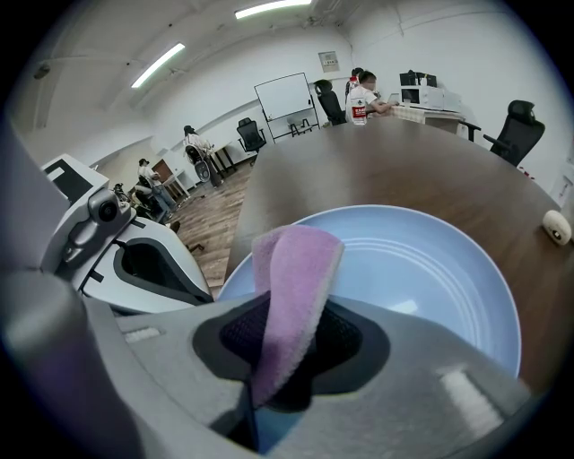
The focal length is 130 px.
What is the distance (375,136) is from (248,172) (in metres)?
3.139

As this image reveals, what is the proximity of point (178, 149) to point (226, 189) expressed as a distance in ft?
8.375

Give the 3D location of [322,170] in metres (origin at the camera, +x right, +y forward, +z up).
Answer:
(0.072, 0.283, 0.120)

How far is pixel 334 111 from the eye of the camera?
1391 mm

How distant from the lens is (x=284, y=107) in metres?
2.763

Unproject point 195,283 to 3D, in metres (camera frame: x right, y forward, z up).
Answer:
(-0.076, 0.093, -0.048)

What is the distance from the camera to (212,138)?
3.145 metres

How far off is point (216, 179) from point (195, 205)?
2.750 ft

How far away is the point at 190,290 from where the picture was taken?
0.279ft

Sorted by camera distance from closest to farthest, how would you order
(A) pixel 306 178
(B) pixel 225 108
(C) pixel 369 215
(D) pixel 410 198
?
(C) pixel 369 215, (D) pixel 410 198, (A) pixel 306 178, (B) pixel 225 108

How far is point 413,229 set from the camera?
4.11 inches

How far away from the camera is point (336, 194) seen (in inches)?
8.37

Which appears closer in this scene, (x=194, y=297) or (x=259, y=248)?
(x=194, y=297)

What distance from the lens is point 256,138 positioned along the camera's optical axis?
3.092 meters

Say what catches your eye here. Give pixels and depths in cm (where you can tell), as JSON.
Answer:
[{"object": "dark wooden table", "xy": [386, 171], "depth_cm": 21.5}, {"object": "folded pink cloth", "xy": [297, 269]}, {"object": "light blue plate", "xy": [430, 279]}]

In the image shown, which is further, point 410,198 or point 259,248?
point 410,198

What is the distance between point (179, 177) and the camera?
356.5 centimetres

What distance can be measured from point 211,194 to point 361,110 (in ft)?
10.942
